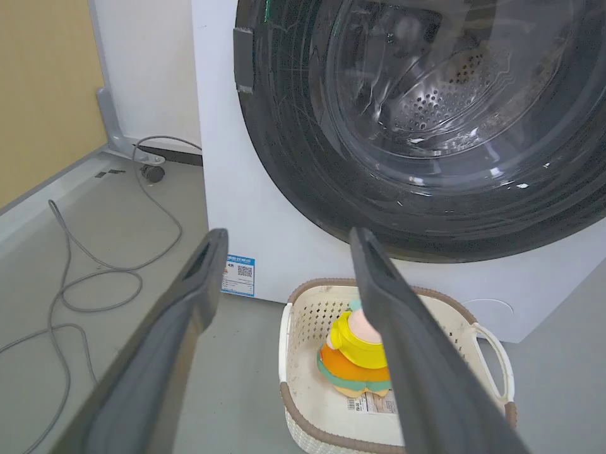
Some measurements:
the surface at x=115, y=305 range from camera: 614 mm
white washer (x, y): x=272, y=239
